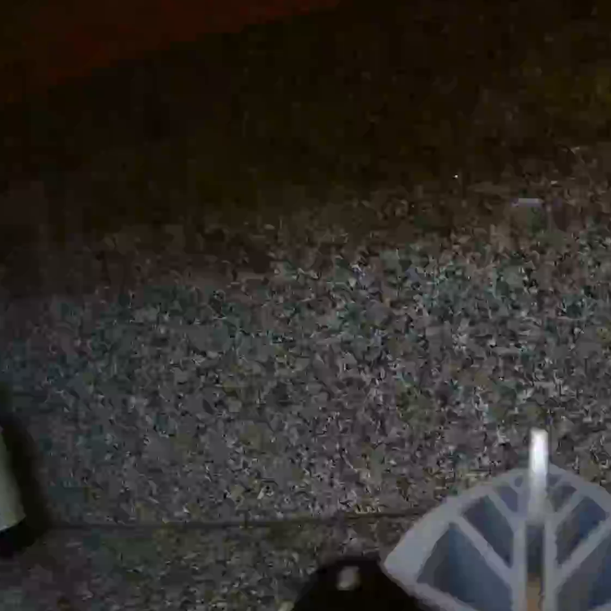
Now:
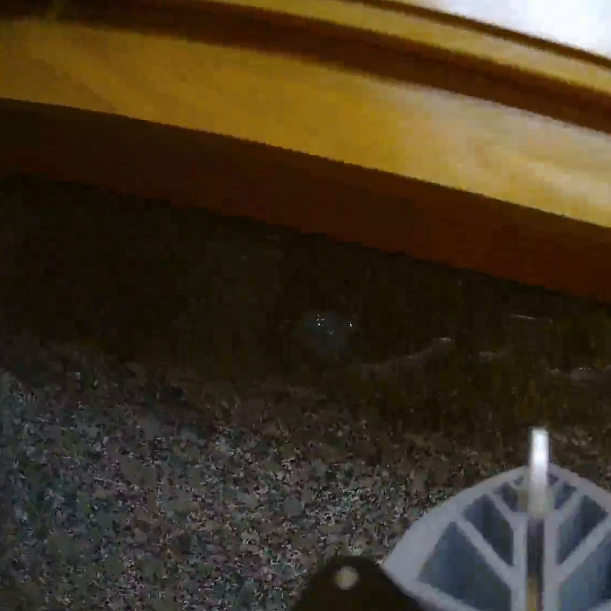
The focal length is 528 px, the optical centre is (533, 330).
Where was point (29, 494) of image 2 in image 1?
[113, 411]
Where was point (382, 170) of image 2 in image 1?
out of view
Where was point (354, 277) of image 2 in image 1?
[353, 36]
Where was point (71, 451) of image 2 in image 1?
[138, 346]
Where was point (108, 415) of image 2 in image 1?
[160, 291]
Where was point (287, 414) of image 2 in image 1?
[337, 211]
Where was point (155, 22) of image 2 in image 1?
out of view
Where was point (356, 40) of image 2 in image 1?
out of view
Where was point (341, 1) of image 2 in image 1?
out of view
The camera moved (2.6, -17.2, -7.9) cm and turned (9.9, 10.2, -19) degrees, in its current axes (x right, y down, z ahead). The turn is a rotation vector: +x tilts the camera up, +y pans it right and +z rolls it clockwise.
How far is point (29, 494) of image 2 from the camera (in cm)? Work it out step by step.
Match in image 1: (113, 411)
Lens distortion: too large to triangulate
Estimated depth ~ 46.1 cm
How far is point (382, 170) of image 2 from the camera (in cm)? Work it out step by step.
Match in image 1: out of view, so can't triangulate
Estimated depth ~ 24.9 cm
